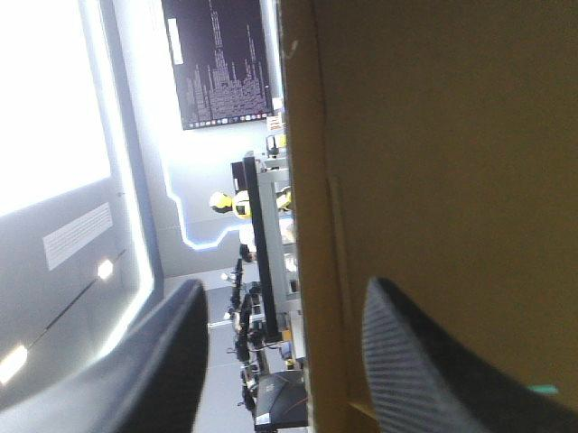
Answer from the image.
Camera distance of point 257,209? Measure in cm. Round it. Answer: 159 centimetres
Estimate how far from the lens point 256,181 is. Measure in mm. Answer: 1590 millimetres
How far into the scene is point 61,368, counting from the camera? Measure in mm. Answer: 3086 millimetres
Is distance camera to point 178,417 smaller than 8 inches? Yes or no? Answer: yes
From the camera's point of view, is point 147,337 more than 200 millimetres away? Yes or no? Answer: no
